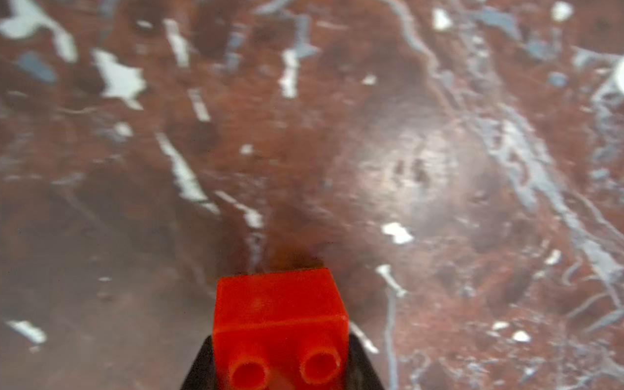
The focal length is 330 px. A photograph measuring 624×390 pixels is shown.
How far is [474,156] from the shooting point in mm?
90

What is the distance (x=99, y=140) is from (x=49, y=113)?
1.3cm

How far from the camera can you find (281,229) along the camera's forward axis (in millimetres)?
94

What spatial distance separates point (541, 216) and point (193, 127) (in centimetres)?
9.7

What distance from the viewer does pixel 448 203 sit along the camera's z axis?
9.5cm

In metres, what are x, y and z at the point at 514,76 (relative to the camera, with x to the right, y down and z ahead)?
(0.049, -0.027, 0.083)

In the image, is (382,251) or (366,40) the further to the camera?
(382,251)

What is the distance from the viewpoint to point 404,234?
0.320 ft

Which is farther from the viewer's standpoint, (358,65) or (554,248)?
(554,248)

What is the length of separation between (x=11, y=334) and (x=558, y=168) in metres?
0.167

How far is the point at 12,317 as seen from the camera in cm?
9.8

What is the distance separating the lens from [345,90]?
81 millimetres

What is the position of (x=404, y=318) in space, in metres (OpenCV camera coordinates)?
(0.028, 0.035, 0.109)

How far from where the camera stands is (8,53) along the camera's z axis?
0.070m

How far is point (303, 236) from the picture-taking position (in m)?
0.095

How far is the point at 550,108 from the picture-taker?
0.087 metres

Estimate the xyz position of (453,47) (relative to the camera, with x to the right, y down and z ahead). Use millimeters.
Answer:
(33, -33, 79)

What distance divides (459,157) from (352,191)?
29mm

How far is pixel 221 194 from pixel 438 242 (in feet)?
0.204
